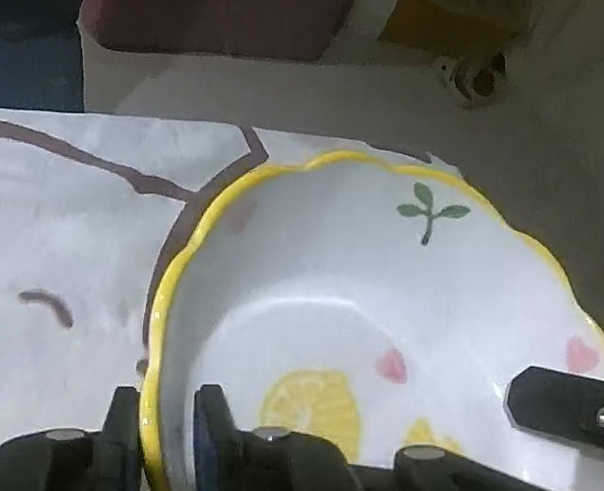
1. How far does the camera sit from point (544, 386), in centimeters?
19.9 centimeters.
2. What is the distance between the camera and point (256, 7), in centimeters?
187.8 centimeters.
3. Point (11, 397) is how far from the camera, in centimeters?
27.9 centimeters.
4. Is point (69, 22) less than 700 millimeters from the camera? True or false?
False.
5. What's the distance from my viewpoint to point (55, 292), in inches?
12.7 inches.
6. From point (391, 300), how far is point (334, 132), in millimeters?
1767 millimeters.
